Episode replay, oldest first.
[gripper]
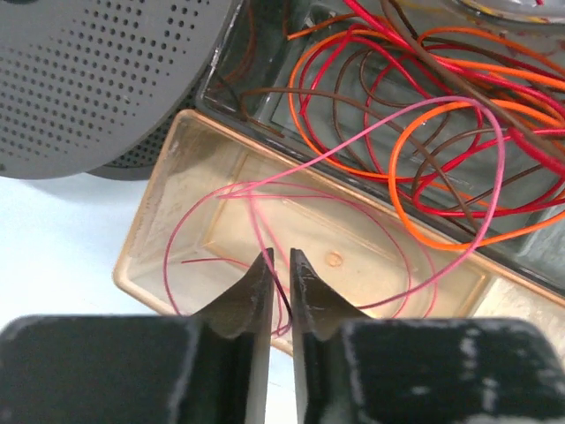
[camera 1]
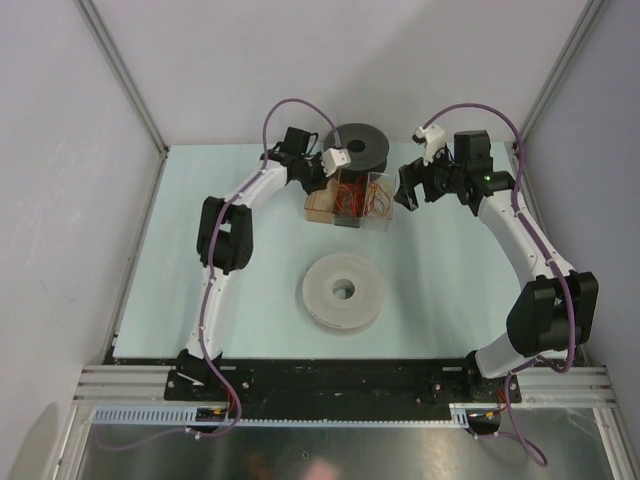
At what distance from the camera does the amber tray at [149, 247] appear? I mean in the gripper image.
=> 0.153m
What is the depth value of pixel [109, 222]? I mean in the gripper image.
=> 0.216m
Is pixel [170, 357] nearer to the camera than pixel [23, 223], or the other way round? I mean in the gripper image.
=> Pixel [170, 357]
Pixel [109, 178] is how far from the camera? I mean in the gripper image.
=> 0.208m
